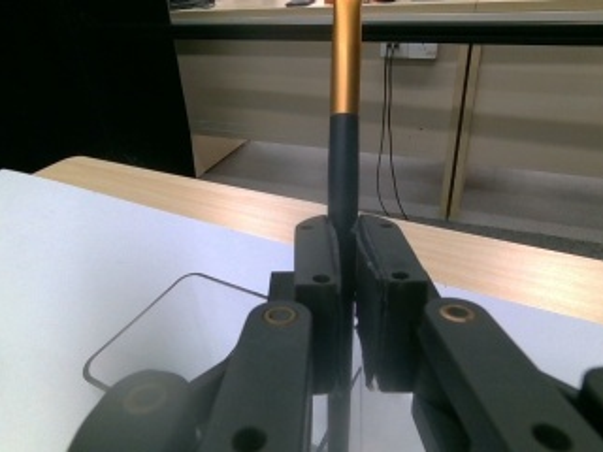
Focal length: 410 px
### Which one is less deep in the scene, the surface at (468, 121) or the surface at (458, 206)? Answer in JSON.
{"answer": "surface at (468, 121)"}

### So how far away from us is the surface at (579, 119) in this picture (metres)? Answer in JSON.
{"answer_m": 1.18}

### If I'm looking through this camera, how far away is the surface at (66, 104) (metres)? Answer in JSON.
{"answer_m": 1.30}

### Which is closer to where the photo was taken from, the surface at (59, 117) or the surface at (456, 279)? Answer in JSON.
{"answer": "surface at (456, 279)"}

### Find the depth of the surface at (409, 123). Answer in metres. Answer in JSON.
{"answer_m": 1.39}

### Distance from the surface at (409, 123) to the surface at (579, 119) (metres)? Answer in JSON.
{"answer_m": 0.49}

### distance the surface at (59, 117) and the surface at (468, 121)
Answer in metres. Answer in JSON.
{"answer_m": 1.30}

